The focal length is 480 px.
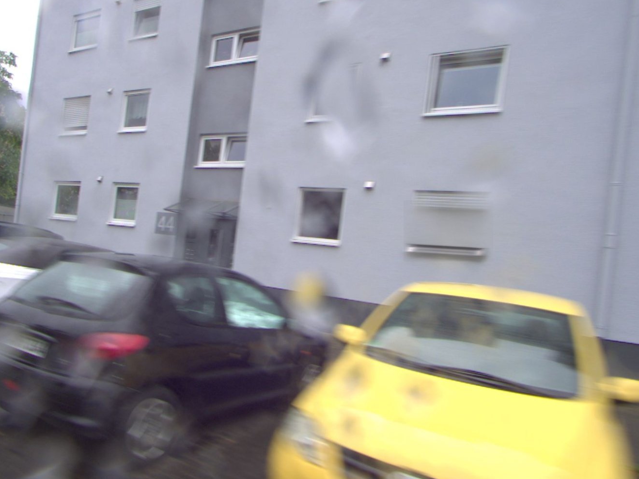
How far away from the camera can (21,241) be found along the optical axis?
499 centimetres

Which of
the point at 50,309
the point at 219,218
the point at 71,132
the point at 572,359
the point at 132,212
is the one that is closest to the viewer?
the point at 50,309

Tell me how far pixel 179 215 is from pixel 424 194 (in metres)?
6.72

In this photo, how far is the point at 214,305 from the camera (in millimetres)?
3950

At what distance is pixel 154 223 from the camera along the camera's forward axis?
1340 centimetres

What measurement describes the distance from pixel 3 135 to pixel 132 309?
72.3ft

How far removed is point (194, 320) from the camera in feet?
12.5

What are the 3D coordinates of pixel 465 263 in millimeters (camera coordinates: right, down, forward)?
(2809, 469, 9617)

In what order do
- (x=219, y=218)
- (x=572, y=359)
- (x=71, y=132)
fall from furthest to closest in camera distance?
1. (x=71, y=132)
2. (x=219, y=218)
3. (x=572, y=359)

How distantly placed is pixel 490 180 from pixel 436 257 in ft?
5.61

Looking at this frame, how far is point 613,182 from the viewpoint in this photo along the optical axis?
874 cm

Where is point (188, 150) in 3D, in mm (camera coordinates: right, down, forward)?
(-3672, -2382, 13160)

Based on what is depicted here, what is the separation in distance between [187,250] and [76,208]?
16.3 feet

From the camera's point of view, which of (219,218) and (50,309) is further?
(219,218)

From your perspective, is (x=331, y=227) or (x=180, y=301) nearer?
(x=180, y=301)

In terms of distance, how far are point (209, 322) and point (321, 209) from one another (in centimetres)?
1085

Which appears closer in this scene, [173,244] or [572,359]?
[572,359]

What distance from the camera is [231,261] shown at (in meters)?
12.5

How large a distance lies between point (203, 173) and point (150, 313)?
10391 millimetres

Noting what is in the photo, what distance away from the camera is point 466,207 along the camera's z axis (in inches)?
384

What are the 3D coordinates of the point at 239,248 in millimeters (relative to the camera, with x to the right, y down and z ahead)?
(-2053, 217, 11991)

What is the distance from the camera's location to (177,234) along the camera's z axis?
1305 cm

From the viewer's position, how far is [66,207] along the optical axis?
15.7 meters
